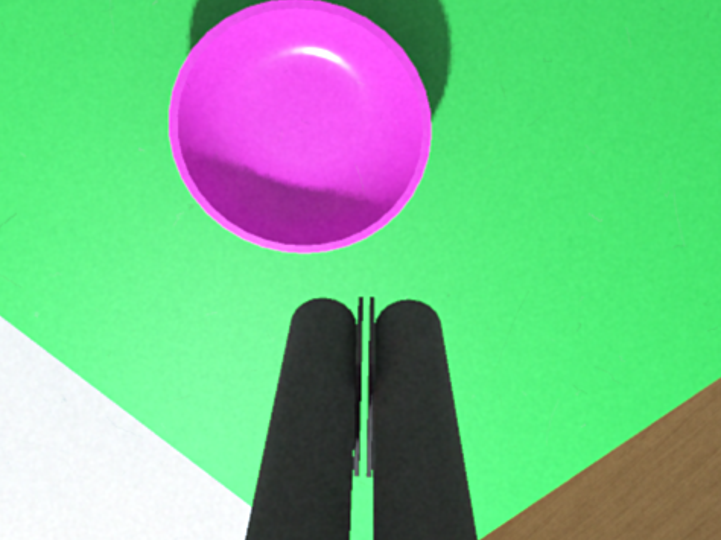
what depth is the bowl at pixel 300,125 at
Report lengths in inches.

~11.1 inches

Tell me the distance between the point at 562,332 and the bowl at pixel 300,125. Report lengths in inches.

~5.5 inches

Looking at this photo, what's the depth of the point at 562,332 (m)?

~0.327 metres

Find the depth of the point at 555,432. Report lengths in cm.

~35.1 centimetres

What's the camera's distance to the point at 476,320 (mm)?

~324 millimetres

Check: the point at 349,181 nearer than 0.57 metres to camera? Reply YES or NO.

YES

